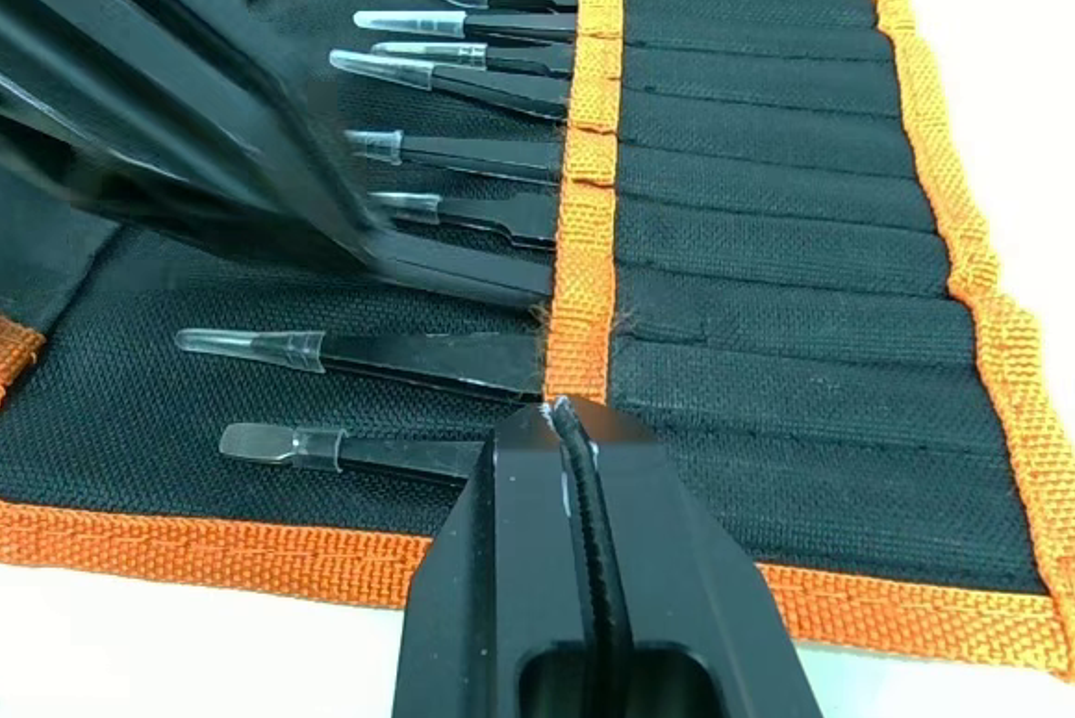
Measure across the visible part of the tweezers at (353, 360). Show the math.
Physical size ≈ 5.2 cm
Opposite edges: (220, 355), (542, 368)
Size in the image = √((542 − 220)² + (368 − 355)²) = 322 px
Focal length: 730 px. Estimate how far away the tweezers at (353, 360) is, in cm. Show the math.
Depth = focal length × physical size / size in the image = 730 × 5.2 / 322 = 11.8 cm
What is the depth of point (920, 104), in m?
0.14
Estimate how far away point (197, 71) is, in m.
0.09
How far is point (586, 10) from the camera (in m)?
0.16
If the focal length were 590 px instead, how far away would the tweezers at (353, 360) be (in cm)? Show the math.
Depth = focal length × physical size / size in the image = 590 × 5.2 / 322 = 9.5 cm
